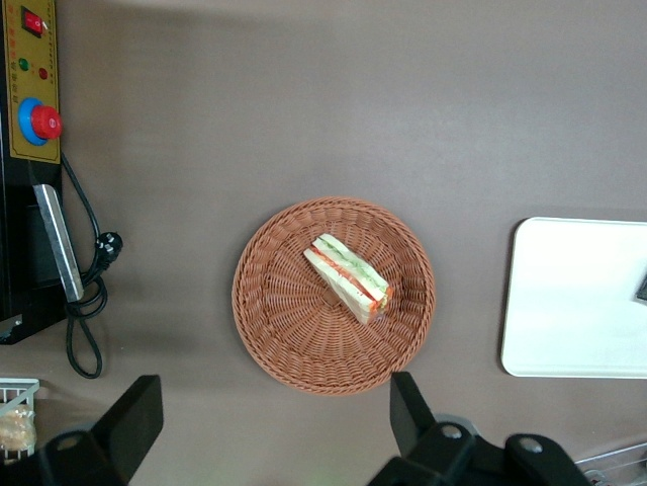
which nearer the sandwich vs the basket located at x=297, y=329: The sandwich.
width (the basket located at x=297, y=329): 0.291 meters.
